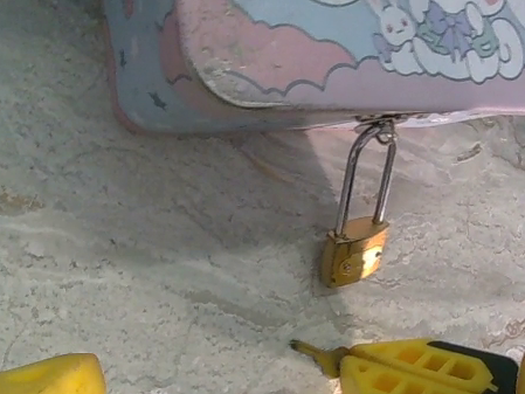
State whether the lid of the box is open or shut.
The lid is shut.
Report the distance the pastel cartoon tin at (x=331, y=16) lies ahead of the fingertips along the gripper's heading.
2.2 in.
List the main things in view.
Pastel box, padlock, key, yellow gripper fingers
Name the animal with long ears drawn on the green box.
A rabbit, but the box is pink and blue
